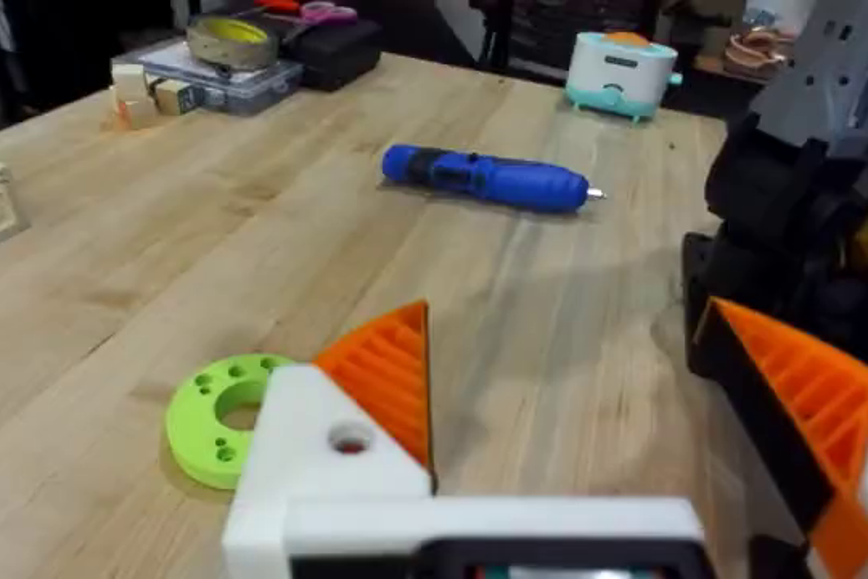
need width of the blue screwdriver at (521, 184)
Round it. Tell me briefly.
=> Around 0.04 m, I'd say.
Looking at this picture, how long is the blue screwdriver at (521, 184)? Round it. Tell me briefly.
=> close to 0.23 m
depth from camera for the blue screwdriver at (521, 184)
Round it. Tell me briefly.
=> The blue screwdriver at (521, 184) sits about 0.56 m away.
